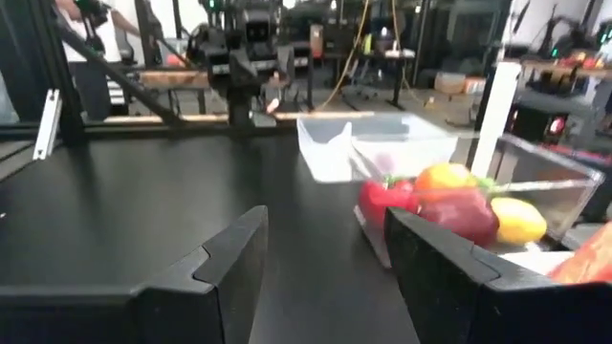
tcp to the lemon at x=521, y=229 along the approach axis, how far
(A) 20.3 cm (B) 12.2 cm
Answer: (A)
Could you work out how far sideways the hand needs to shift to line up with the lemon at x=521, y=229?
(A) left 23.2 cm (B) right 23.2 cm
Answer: (B)
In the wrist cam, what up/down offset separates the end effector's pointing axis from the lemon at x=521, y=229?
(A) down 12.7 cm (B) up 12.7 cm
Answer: (A)
